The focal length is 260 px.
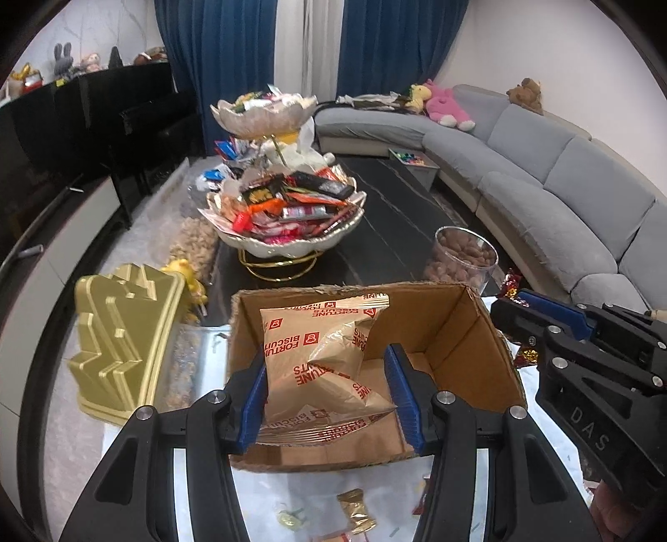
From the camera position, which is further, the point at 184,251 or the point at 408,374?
the point at 184,251

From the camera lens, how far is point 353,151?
5.280 ft

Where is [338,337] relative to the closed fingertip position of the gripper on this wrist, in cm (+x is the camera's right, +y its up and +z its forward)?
(0.3, 1.4, -3.4)

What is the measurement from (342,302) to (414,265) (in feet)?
1.318

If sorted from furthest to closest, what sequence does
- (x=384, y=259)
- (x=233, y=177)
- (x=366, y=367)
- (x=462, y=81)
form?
1. (x=462, y=81)
2. (x=233, y=177)
3. (x=384, y=259)
4. (x=366, y=367)

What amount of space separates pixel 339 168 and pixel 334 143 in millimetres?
1307

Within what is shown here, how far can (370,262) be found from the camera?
0.483m

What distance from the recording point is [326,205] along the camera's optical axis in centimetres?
38.8

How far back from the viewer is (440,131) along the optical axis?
4.728 feet

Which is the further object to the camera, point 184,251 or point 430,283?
point 184,251

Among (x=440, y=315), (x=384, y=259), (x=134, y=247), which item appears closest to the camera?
(x=440, y=315)

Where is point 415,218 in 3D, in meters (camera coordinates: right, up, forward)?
(0.214, 0.163, 0.608)

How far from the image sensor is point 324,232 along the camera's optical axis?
38.9 cm

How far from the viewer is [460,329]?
25.7 cm

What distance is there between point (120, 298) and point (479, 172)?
139.5 cm

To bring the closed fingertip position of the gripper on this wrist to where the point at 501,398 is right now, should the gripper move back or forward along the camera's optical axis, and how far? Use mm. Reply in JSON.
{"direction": "forward", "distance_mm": 50}

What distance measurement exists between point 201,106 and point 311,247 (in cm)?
233.5

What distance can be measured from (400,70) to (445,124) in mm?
817

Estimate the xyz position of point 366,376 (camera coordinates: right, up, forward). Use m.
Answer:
(0.046, -0.120, 0.315)

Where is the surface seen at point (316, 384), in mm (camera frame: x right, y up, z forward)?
(-5, -35, 84)

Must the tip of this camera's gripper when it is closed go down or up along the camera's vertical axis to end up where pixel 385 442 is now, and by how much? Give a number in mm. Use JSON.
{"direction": "down", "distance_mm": 153}

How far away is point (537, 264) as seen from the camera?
0.775 m

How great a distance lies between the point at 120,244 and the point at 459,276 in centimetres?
165.7

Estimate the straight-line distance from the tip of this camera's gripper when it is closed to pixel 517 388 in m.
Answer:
0.171

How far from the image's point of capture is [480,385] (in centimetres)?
21.6

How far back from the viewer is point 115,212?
1071mm

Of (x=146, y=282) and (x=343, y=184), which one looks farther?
(x=343, y=184)
